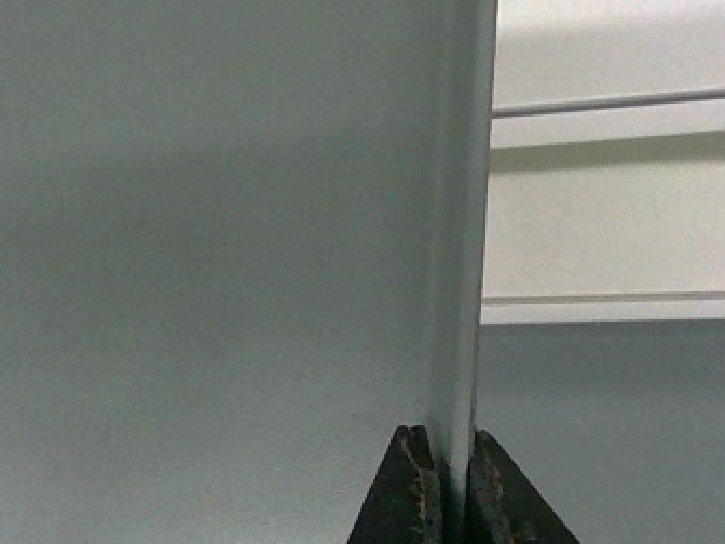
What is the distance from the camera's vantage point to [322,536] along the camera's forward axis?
0.347 feet

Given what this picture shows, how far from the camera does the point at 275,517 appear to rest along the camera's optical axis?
0.353 ft

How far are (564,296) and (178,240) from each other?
2.381ft

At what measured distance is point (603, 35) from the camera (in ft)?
2.081

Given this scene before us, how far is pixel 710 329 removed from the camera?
0.890 meters

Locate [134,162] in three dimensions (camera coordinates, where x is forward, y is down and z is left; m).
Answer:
(0.130, -0.016, 0.034)

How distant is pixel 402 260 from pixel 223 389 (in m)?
0.029

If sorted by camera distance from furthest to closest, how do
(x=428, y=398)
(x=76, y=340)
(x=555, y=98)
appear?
(x=555, y=98)
(x=76, y=340)
(x=428, y=398)

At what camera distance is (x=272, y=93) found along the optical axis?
126mm

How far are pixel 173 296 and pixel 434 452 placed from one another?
1.90 inches

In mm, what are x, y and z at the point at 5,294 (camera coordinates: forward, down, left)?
(130, 3, 54)

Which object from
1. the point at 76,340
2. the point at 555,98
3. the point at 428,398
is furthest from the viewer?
the point at 555,98

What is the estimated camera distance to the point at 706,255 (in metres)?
0.792

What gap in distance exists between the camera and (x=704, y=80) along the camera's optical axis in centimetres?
60.2

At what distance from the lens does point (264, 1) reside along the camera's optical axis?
131 mm

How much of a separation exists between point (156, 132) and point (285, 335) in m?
0.040

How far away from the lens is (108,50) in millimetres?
138

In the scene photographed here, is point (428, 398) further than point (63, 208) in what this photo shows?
No

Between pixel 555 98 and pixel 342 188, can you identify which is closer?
pixel 342 188

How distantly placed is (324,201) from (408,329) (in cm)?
2.2

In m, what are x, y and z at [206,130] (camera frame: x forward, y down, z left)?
(0.127, -0.021, 0.023)

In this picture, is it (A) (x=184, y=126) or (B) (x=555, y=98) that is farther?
(B) (x=555, y=98)
